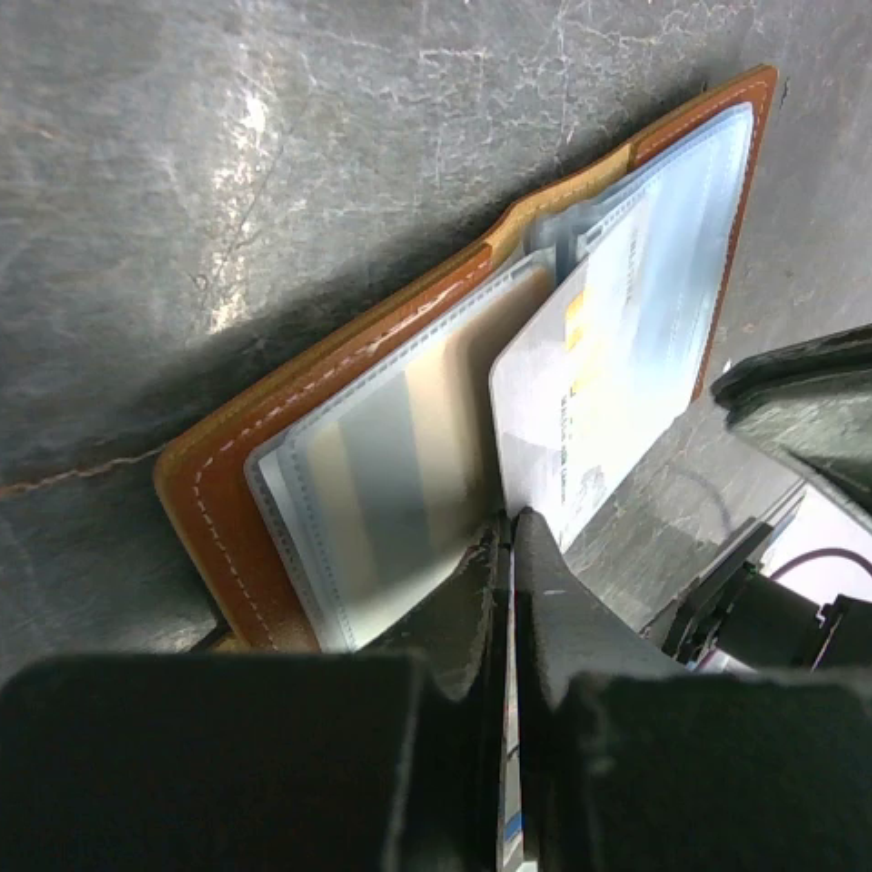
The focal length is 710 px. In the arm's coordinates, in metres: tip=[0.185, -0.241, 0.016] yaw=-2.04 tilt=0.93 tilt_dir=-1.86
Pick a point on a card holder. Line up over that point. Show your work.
Card holder: pixel (209, 500)
Where the gripper would land: (469, 508)
Gap right in the picture ≈ -0.054 m
Gap up in the picture ≈ 0.052 m
Picture right, in the arm's axes = (cos(yaw), sin(yaw)) = (cos(-2.04), sin(-2.04)) = (-0.452, -0.892)
Picture up, in the arm's axes = (-sin(yaw), cos(yaw)) = (0.892, -0.452)
Move = gap right · picture right + gap up · picture up = -0.054 · (-0.452, -0.892) + 0.052 · (0.892, -0.452) = (0.071, 0.025) m
Target = tip + move = (0.185, -0.241) + (0.071, 0.025) = (0.256, -0.216) m
Length of the move = √(0.071² + 0.025²) = 0.075 m
Lined up already (within 0.02 m)? 0.075 ≥ 0.02, so no
